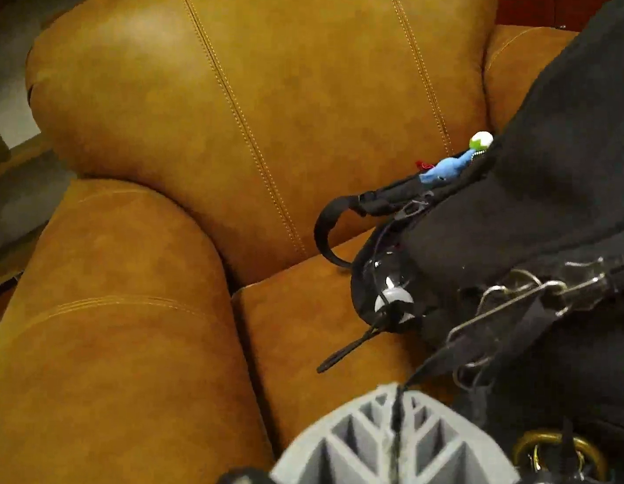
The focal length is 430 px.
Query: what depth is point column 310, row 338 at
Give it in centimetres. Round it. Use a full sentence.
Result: The camera's distance to point column 310, row 338 comes out to 47 cm.
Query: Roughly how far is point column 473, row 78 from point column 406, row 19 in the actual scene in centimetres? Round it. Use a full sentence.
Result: The estimated distance from point column 406, row 19 to point column 473, row 78 is 15 cm.
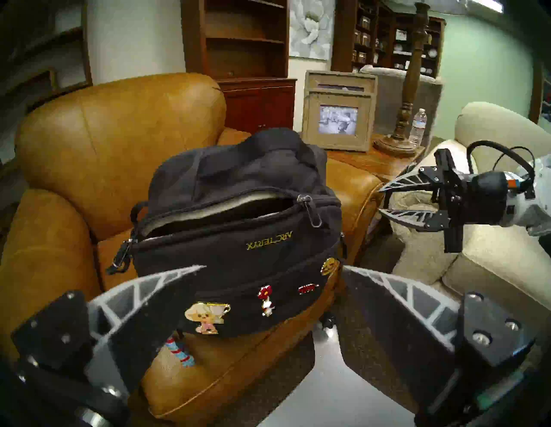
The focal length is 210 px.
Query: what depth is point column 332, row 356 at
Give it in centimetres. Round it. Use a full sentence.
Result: The camera's distance to point column 332, row 356 comes out to 70 cm.
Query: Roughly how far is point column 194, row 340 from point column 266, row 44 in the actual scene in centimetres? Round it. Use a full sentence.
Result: The estimated distance from point column 266, row 44 to point column 194, row 340 is 234 cm.
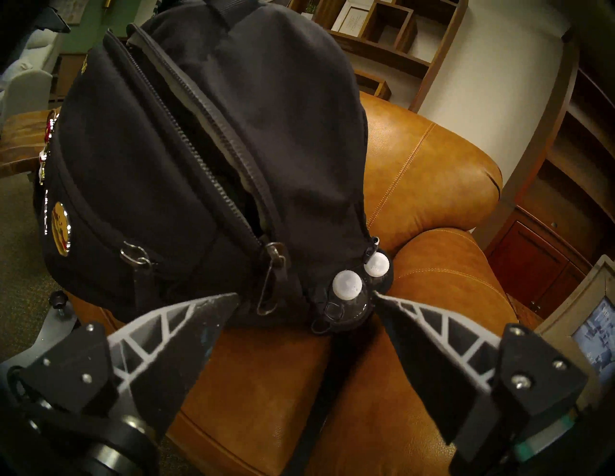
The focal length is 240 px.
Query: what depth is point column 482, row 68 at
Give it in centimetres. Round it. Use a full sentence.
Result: The camera's distance to point column 482, row 68 comes out to 122 cm.
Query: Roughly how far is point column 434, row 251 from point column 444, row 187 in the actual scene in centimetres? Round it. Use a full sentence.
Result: The estimated distance from point column 444, row 187 to point column 434, row 251 is 24 cm.
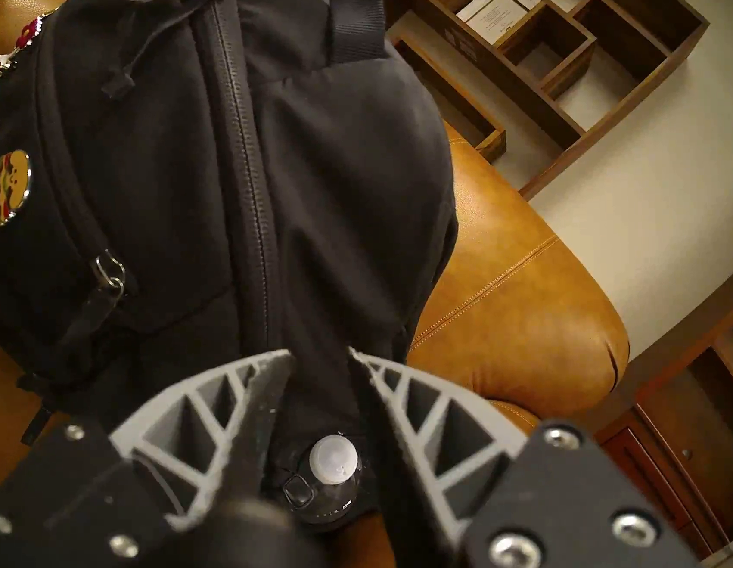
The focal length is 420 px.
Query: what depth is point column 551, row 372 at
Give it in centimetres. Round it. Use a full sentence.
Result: The camera's distance to point column 551, row 372 comes out to 76 cm.
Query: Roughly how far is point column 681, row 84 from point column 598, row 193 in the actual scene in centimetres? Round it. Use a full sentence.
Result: The estimated distance from point column 598, row 193 to point column 681, row 84 is 58 cm.
